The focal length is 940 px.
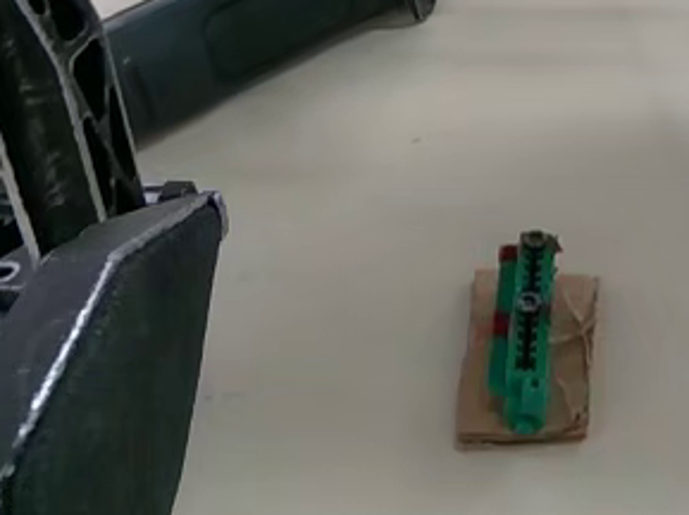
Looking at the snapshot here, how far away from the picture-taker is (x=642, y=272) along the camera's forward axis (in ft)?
0.731

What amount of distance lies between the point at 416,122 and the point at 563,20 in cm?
7.6

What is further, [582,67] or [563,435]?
[582,67]

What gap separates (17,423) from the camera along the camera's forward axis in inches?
2.57

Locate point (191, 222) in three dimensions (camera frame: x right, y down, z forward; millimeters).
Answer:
(-15, -4, 95)

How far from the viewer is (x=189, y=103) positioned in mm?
286

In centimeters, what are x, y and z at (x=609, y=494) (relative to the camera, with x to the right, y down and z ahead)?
(5.1, 4.6, 18.3)

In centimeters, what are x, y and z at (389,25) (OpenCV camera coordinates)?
(1.6, -8.2, 32.6)

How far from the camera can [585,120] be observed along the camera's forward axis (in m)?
0.271

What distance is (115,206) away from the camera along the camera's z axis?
15.6 centimetres

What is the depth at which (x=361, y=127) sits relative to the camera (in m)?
0.284

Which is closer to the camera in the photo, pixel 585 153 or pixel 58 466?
pixel 58 466

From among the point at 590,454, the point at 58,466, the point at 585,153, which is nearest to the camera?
the point at 58,466

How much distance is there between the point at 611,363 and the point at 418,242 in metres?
0.061

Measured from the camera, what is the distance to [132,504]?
79 millimetres

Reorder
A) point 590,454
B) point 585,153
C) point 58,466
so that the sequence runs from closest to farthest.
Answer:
1. point 58,466
2. point 590,454
3. point 585,153

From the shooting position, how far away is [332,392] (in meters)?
0.212

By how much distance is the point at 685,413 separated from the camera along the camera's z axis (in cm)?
19.3

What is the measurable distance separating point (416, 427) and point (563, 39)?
162 mm

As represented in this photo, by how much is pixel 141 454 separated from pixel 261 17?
0.737ft

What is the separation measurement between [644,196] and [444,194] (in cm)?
5.4

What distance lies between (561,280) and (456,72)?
4.03 inches

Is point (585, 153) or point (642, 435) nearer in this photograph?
point (642, 435)
